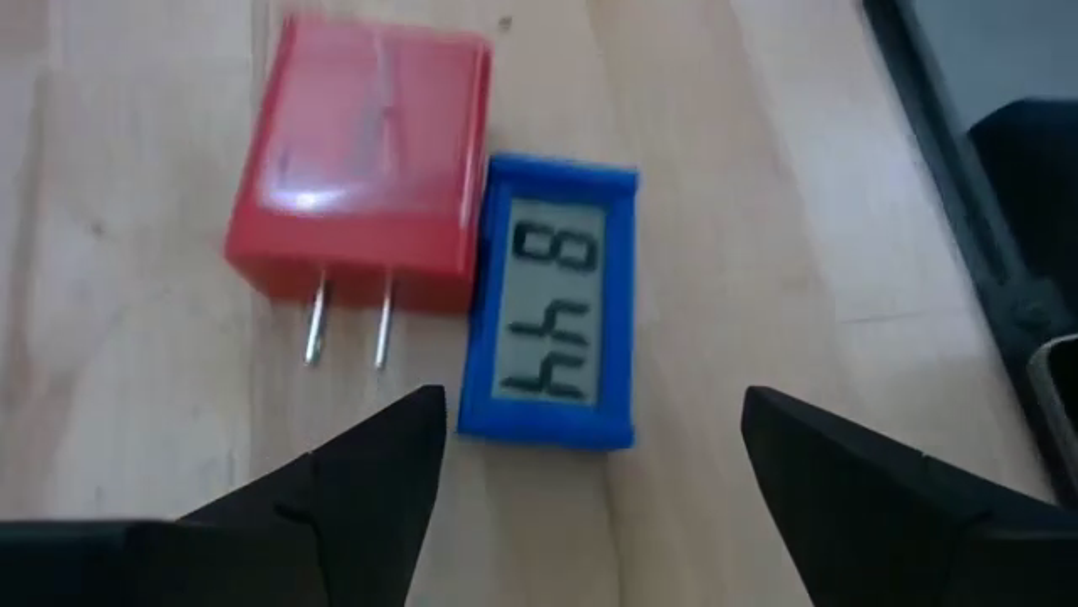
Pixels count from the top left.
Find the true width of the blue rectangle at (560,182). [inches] 1.2
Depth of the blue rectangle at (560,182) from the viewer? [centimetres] 11.5
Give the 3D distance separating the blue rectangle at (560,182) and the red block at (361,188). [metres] 0.041
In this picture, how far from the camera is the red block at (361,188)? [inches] 3.8
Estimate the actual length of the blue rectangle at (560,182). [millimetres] 57
